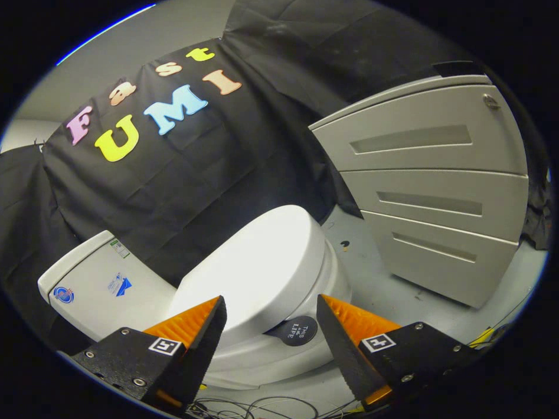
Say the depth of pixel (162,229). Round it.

Somewhere near 93 cm.

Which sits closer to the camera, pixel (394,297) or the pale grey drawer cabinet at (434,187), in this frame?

The pale grey drawer cabinet at (434,187) is in front.

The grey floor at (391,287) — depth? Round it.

Estimated at 48 cm.

